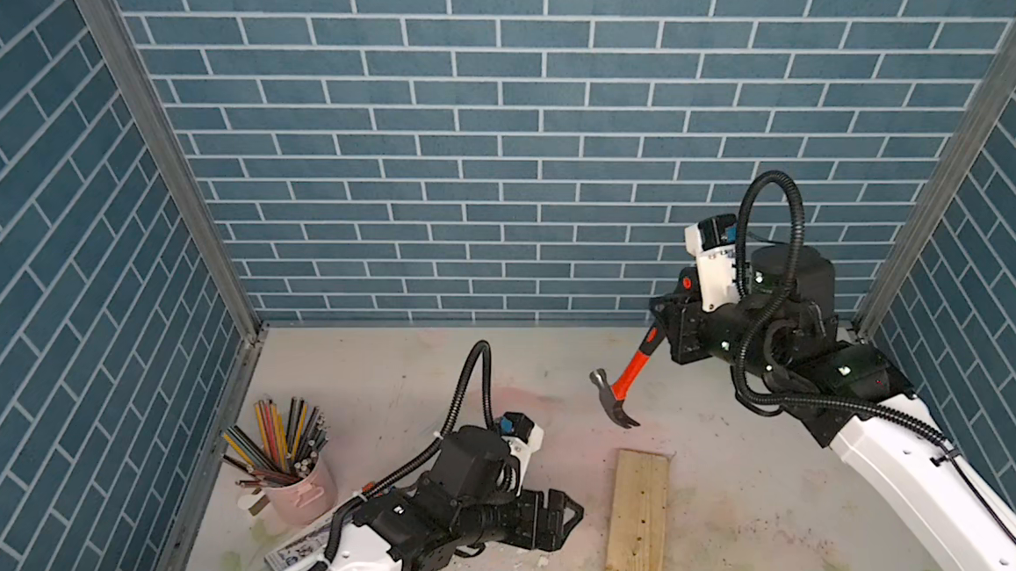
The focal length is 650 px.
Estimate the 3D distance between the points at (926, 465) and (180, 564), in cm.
95.9
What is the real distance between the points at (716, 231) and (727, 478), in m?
0.519
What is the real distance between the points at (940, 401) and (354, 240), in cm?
102.2
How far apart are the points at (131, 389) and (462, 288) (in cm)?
55.6
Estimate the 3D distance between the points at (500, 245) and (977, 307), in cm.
75.4
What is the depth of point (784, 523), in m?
0.976
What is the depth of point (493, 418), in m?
0.730
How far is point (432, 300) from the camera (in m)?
1.235
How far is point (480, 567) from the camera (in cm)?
92.2
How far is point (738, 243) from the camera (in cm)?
62.0
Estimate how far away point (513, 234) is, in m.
1.115
